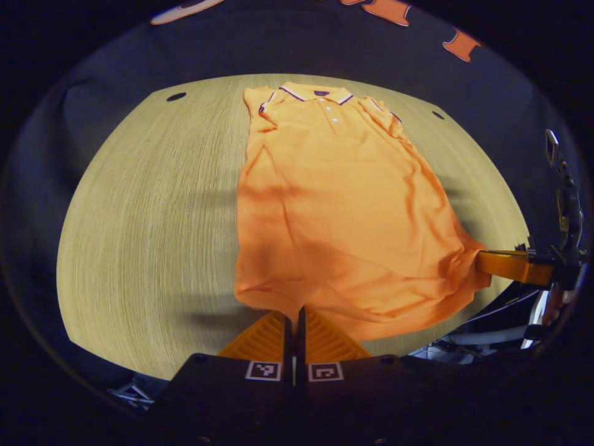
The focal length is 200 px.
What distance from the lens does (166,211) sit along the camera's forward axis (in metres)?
0.17

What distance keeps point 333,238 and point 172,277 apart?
147mm

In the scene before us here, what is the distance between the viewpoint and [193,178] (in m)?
0.20

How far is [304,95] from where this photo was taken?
31.5cm

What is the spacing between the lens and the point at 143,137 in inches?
9.74

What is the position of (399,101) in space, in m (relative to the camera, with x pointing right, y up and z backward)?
(0.328, 0.441, -0.456)

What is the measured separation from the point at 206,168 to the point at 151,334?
0.677 feet

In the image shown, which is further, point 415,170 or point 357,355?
point 415,170

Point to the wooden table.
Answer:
[146,217]

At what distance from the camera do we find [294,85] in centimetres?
34.5

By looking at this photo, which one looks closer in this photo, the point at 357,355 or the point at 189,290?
the point at 357,355

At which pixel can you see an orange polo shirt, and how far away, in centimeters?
(331,197), 19.3 centimeters

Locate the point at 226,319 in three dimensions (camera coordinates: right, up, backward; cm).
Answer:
(-5.5, -8.6, -13.1)

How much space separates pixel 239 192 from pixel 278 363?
0.17 m

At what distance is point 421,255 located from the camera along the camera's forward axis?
0.17 metres

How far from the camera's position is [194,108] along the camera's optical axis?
30.1cm

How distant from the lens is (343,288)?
0.15 m

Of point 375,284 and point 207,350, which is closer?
point 207,350
